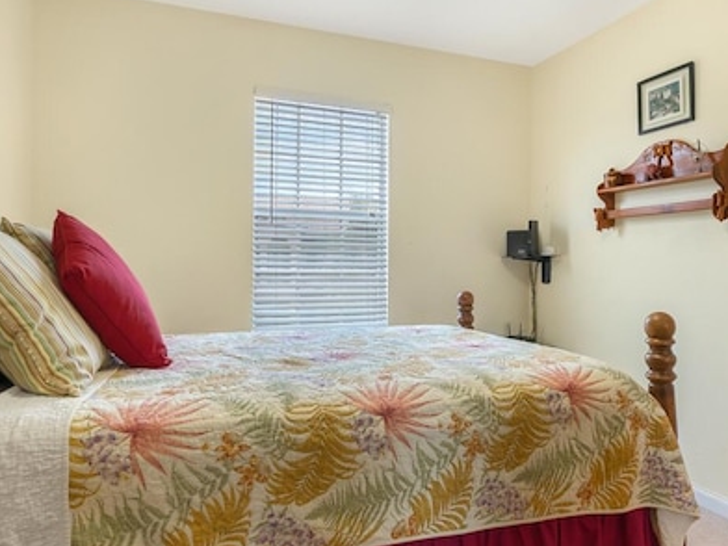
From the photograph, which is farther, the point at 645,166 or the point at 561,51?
the point at 561,51

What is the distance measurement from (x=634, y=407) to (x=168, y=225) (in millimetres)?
2655

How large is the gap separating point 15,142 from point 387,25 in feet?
6.81

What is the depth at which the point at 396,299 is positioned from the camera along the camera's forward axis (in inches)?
143

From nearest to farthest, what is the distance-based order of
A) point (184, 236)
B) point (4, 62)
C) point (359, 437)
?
1. point (359, 437)
2. point (4, 62)
3. point (184, 236)

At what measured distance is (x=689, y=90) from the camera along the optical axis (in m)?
2.61

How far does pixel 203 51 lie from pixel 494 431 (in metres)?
2.85

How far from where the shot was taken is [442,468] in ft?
4.20

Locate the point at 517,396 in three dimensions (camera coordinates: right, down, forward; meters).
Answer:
(0.40, 0.32, 1.36)

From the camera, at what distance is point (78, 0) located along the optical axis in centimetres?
311

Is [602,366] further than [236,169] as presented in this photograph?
No

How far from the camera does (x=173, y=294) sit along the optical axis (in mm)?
3236

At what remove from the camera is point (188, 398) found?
129 cm

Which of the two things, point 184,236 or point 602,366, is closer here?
point 602,366

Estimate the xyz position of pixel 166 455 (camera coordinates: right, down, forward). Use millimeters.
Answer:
(-383, 363, 1127)

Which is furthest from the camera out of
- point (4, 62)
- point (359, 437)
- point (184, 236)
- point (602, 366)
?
point (184, 236)

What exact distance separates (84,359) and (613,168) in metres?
2.90

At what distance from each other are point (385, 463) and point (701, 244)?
2183 mm

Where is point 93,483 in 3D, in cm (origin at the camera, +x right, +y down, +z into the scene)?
(-50, 40, 109)

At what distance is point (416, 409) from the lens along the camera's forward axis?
1295mm

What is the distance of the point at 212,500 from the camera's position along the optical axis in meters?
1.14

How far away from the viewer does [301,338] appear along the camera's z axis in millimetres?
2323

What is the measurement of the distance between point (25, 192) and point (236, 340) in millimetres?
1551
